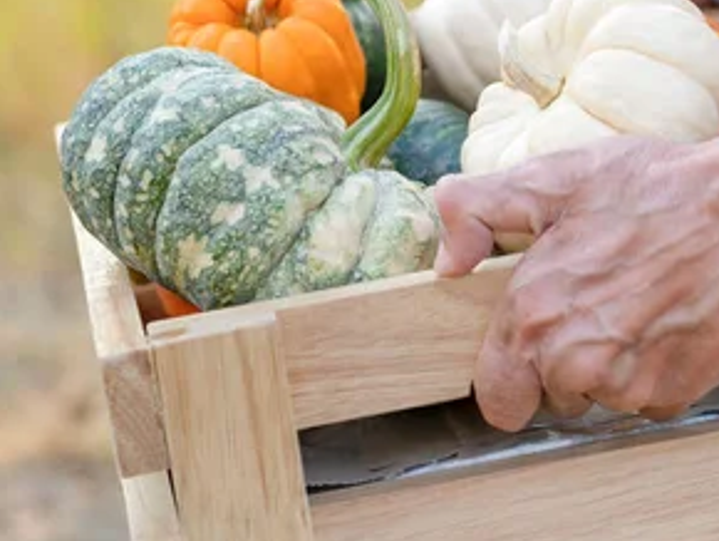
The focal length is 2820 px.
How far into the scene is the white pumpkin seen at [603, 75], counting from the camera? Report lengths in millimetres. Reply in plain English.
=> The camera is 1023 mm from the white pumpkin seen at [603, 75].
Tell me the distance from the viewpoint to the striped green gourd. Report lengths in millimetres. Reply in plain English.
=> Approximately 1013 mm.
